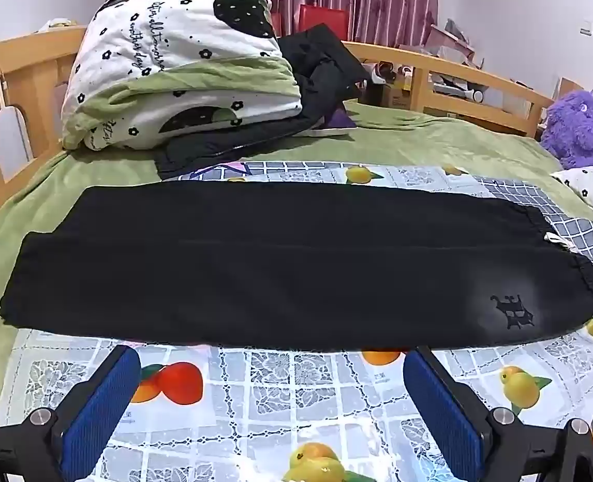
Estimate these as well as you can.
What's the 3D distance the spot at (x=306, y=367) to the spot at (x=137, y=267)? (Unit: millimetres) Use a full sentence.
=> The vector from the spot at (x=306, y=367) to the spot at (x=137, y=267) has a length of 237 millimetres.
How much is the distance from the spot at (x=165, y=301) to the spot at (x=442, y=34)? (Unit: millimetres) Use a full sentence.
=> The segment joining the spot at (x=165, y=301) and the spot at (x=442, y=34) has a length of 2520 millimetres.
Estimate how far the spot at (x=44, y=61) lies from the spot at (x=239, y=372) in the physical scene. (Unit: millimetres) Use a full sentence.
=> As the crow flies, the spot at (x=239, y=372) to the spot at (x=44, y=61) is 901 millimetres.
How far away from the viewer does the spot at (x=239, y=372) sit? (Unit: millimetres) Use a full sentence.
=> Measured from the camera, the spot at (x=239, y=372) is 284 millimetres away.
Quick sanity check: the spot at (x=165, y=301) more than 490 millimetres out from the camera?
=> No
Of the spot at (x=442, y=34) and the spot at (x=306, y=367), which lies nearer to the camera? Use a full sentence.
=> Comparing the spot at (x=442, y=34) and the spot at (x=306, y=367), the smaller distance from the camera belongs to the spot at (x=306, y=367).
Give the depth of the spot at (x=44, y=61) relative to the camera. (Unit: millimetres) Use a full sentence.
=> The spot at (x=44, y=61) sits 542 millimetres from the camera.
